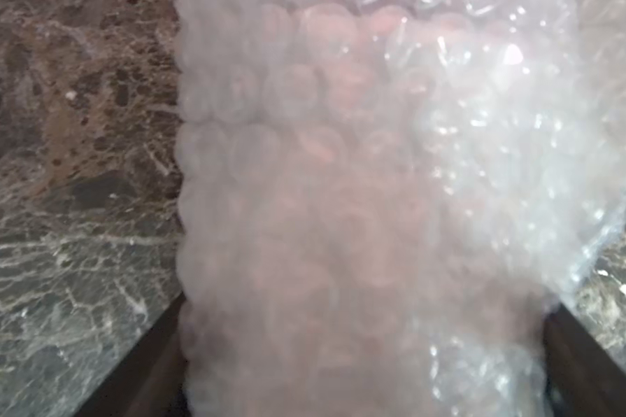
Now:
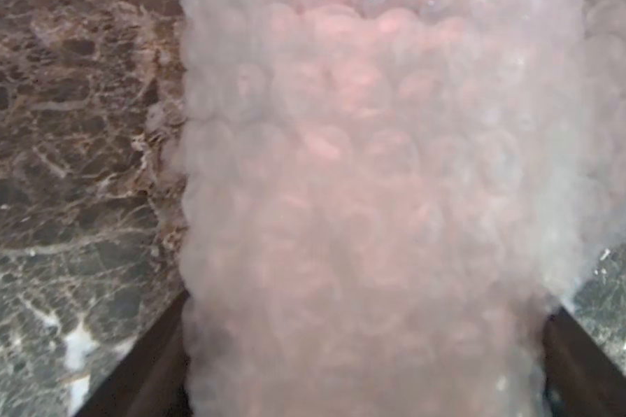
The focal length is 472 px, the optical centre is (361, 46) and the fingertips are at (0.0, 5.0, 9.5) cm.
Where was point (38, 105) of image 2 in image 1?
[153, 106]
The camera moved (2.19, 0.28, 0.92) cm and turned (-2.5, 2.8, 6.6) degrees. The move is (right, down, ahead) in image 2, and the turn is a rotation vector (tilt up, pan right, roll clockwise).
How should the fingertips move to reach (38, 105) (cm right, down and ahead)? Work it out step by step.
Match in image 1: (153, 106)
Lens distortion: small
Corrected for the turn = (153, 106) rotated by (2.5, -2.8, -6.6) degrees = (133, 112)
Disparity in x = 133 − 38 = 95 px
Pixels from centre = 133 − 361 = -228 px
Depth = (focal length × move right − pixels from centre × move ahead) / disparity = (472 × 2.19 − (-228) × 0.92) / 95 = (1033.68 − (-209.76)) / 95 = 1243.44 / 95 = 13.1 cm
Right of the camera = (x − centre x) × depth / focal length = (38 − 361) × 13.1 / 472 = -9.0 cm
Down from the camera = (y − centre y) × depth / focal length = (105 − 46) × 13.1 / 472 = 1.6 cm
Offset = (right, down, depth) − fingertips = (-9.0, 1.6, 13.1) − (0.0, 5.0, 9.5) = (-9.0, -3.4, 3.6) cm
If I closed now, would that point be between the fingertips? no
